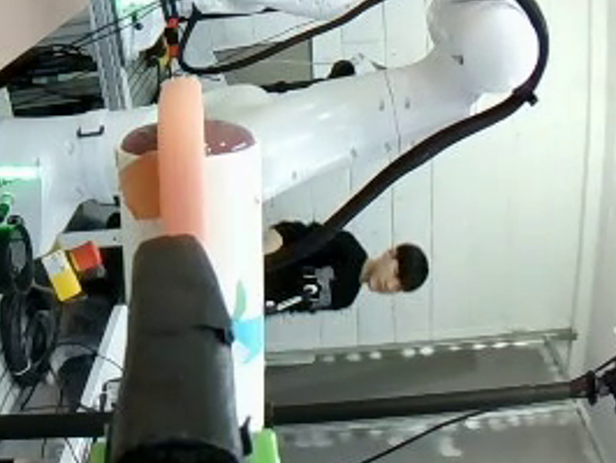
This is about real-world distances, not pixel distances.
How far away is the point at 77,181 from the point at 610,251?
3.587 m

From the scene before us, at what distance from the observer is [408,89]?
34.91 inches

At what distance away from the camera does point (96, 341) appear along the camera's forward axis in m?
1.288

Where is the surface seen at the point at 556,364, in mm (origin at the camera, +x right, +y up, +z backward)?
(1449, -742, -4651)

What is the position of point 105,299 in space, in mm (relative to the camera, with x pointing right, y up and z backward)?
(-327, -110, -1322)

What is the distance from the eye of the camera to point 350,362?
4654 millimetres

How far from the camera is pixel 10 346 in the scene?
107.4 centimetres

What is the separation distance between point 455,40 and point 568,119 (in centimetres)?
363.3

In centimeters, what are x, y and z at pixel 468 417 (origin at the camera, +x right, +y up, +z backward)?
(84.9, -94.4, -420.2)

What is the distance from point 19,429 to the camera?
2.322ft

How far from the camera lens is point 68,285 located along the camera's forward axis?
1185 mm

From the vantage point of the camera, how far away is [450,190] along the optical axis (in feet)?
14.455

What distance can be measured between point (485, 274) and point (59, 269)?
145.25 inches

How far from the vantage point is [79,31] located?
87.95 inches

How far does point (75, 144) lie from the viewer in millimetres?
1017

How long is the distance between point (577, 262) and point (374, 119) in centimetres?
393.0
